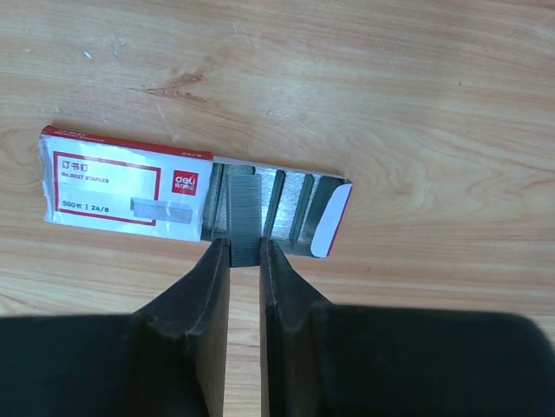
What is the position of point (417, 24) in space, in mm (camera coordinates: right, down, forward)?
(54, -71, 149)

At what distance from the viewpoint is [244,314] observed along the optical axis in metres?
0.20

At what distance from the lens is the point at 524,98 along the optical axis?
16.8 centimetres

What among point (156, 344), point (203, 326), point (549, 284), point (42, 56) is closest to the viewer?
point (156, 344)

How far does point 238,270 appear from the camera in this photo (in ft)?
0.61

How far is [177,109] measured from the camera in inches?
5.85

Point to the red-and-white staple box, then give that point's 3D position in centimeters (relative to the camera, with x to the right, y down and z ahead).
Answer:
[106,186], at (-7.0, -0.9, 14.6)

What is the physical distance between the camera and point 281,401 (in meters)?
0.06

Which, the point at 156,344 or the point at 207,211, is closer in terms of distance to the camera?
the point at 156,344

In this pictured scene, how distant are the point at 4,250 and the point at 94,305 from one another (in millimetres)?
50

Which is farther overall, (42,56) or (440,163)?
(440,163)

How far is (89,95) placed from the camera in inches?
5.57

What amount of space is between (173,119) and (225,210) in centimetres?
4.4

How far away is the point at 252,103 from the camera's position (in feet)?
0.50

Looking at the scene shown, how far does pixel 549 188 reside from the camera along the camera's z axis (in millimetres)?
190

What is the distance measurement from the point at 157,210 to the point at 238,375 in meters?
0.12

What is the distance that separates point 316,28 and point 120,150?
0.294 feet

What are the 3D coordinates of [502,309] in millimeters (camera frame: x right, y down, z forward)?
(126, 57, 221)
